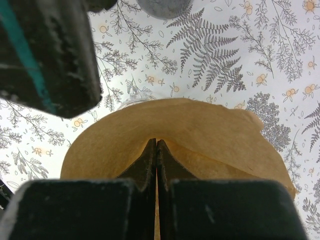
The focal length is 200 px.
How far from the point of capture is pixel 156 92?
300mm

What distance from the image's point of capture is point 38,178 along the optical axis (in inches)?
11.92

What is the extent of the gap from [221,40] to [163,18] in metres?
0.094

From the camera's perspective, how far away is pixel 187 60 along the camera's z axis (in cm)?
29.6

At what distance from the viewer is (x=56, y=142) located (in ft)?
0.969

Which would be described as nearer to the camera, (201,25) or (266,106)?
(201,25)

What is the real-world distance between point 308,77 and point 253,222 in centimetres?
39.3

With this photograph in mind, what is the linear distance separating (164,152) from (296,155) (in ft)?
1.163

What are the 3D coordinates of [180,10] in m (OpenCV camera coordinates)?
(0.030, -0.158, 0.278)

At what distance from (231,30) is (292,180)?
0.298 m

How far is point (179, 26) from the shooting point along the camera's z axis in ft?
0.932

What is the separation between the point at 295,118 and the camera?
1.123 ft

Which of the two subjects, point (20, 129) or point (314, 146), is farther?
point (314, 146)

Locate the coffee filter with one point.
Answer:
[190, 125]

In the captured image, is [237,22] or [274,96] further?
[274,96]

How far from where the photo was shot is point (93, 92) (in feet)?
0.145

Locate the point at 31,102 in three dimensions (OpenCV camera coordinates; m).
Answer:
(-0.029, -0.004, 0.043)

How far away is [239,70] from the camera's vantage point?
1.017 feet
